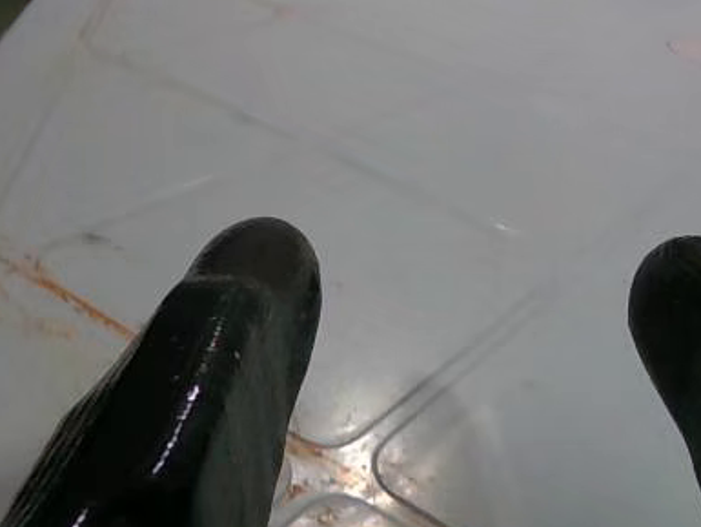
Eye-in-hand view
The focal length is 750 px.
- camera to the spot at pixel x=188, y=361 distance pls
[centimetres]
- 7 cm
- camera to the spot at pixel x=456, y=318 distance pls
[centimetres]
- 21 cm
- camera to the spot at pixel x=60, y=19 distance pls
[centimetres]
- 37 cm
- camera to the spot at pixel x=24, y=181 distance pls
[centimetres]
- 25 cm
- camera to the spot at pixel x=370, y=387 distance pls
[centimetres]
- 19 cm
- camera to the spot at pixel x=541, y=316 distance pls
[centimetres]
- 22 cm
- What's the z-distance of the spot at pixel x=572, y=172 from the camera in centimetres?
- 30 cm
